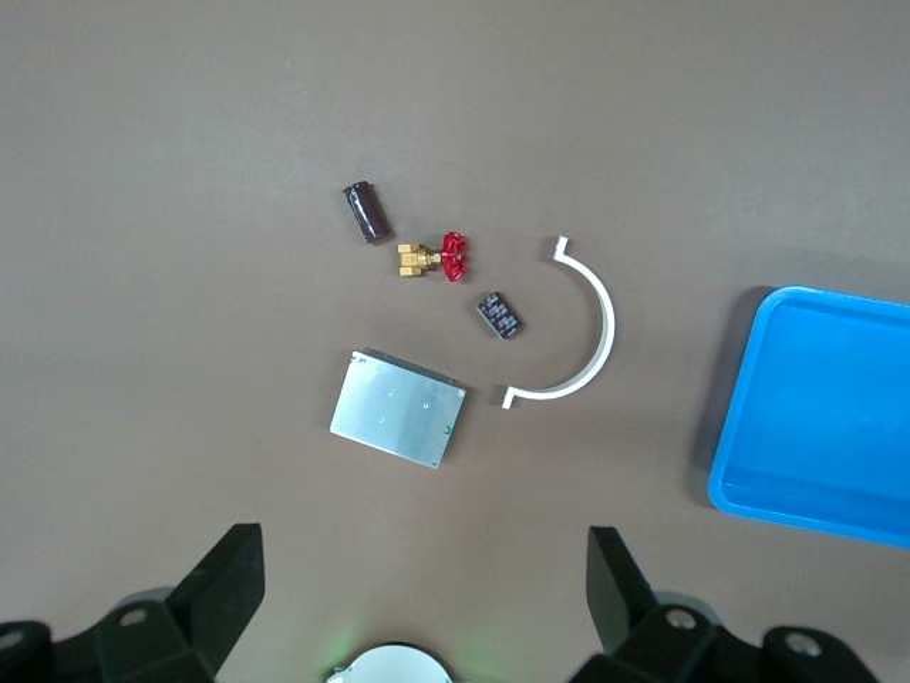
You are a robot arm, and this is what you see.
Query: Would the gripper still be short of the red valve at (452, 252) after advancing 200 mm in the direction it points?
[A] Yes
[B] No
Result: A
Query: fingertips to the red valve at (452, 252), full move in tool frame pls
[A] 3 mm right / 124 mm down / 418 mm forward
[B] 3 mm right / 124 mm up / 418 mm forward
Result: B
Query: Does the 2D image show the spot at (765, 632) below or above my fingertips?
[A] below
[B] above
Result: A
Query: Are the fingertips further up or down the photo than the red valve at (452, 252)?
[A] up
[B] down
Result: B
